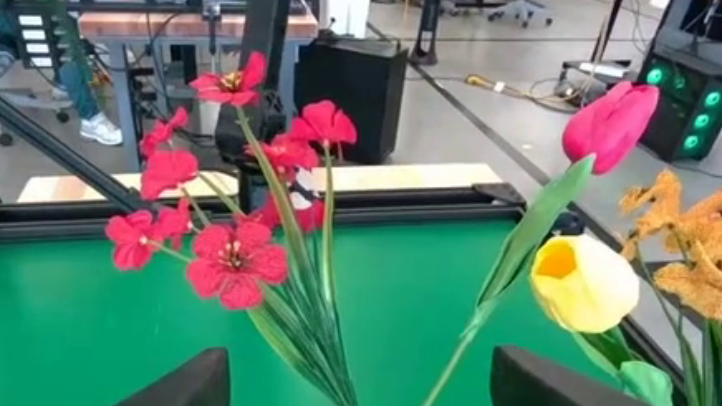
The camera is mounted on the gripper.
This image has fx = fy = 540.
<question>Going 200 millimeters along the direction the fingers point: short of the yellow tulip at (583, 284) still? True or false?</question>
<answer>False</answer>
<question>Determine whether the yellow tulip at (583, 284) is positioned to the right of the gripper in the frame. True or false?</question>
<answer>True</answer>
